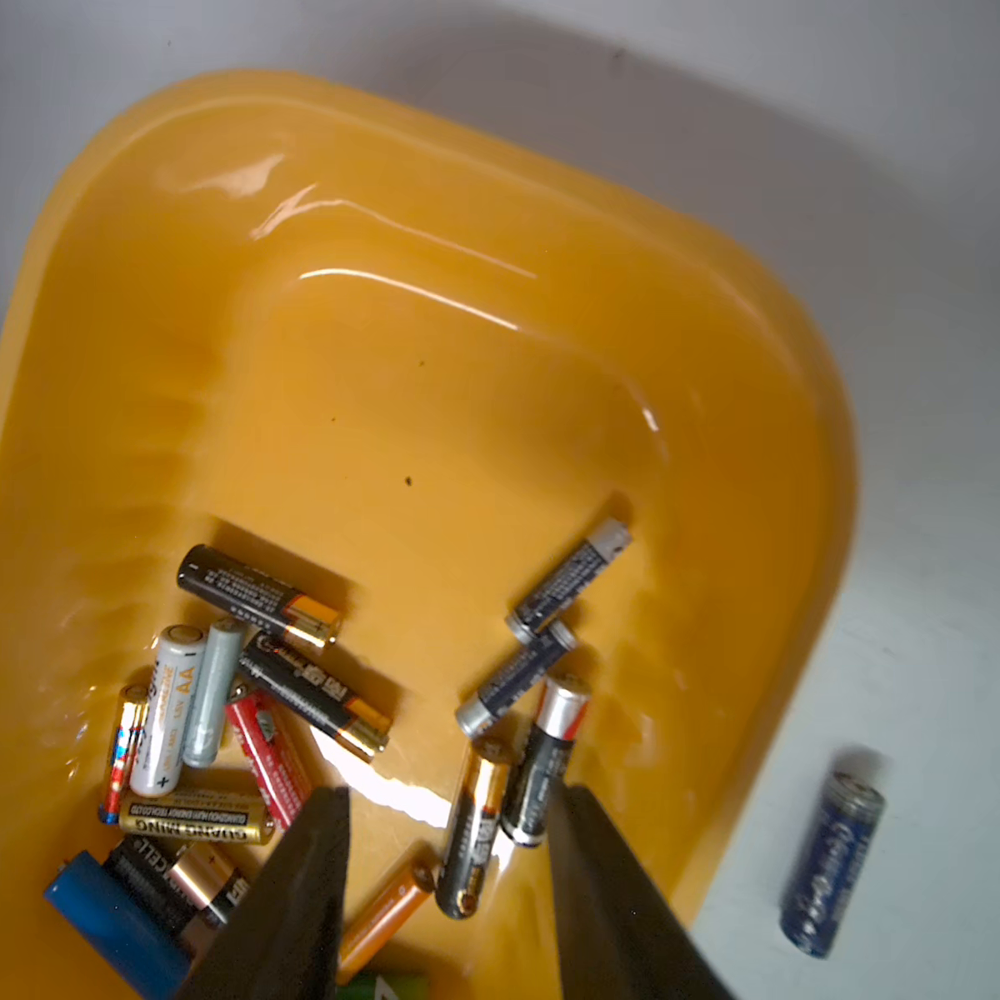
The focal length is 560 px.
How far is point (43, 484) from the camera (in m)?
0.13
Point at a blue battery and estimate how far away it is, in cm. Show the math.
Location: (831, 860)
Edges: (799, 947), (860, 781)
Size in the image = √((860 − 799)² + (947 − 781)²) = 177 px
True size ≈ 4.9 cm
Distance = focal length × true size / size in the image = 560 × 4.9 / 177 = 15.5 cm
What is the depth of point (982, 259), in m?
0.15
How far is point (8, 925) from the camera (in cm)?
16.1
